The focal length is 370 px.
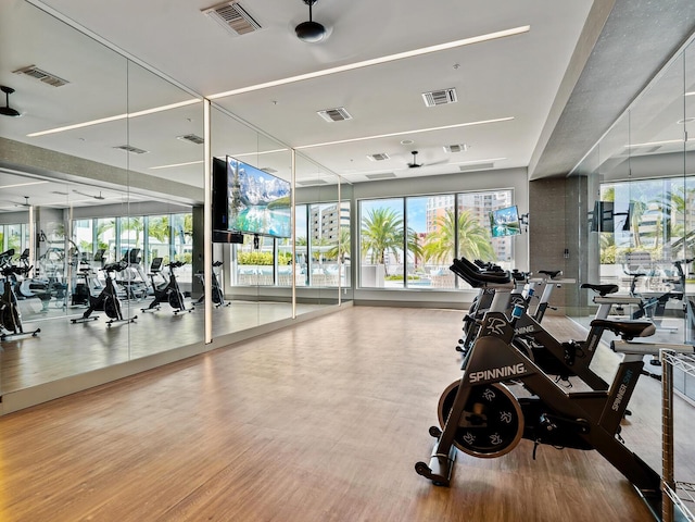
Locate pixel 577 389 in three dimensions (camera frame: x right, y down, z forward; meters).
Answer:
(2.18, 1.22, 3.56)

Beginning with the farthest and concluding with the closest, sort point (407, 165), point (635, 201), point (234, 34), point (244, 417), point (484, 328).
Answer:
point (407, 165) > point (635, 201) > point (234, 34) > point (244, 417) > point (484, 328)

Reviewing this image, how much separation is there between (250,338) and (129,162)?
3.13 meters

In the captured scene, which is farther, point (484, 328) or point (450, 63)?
point (450, 63)

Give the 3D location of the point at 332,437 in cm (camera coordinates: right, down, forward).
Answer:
(-10, 125, 265)

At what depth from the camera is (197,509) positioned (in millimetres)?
1887

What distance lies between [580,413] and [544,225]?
782 cm

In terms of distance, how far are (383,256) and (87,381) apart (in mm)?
8110

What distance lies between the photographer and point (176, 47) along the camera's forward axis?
3.95 meters

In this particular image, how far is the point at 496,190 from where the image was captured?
9727mm

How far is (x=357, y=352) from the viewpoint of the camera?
202 inches

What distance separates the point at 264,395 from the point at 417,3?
3800 millimetres

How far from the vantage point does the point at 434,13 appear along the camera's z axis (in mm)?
3449

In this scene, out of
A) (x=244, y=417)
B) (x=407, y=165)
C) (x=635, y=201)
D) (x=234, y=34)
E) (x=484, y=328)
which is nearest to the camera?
(x=484, y=328)

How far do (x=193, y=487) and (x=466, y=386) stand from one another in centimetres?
163

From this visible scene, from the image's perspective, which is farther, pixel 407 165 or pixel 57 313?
pixel 407 165

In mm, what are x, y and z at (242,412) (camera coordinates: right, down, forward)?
(-867, 1254, 3096)

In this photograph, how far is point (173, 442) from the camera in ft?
8.54

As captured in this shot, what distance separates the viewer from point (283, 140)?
280 inches

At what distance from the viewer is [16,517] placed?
1.84m

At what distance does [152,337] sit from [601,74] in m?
5.81

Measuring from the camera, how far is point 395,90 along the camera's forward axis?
197 inches

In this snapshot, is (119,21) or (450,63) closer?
(119,21)
